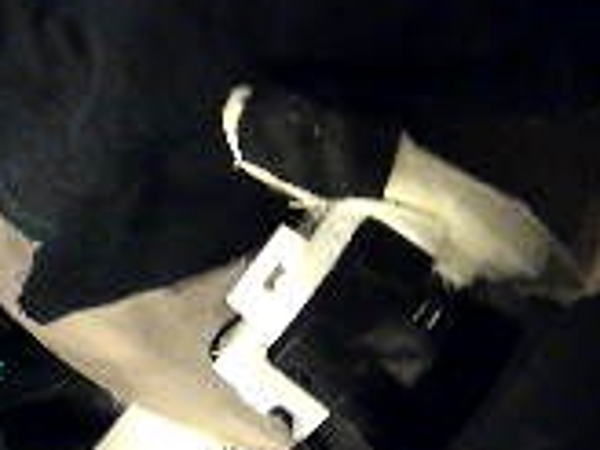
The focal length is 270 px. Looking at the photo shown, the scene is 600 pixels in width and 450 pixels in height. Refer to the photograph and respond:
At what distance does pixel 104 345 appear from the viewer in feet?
0.336

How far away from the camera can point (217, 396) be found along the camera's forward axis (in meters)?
0.100

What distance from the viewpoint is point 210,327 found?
82 mm

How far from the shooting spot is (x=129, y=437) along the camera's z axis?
159 millimetres
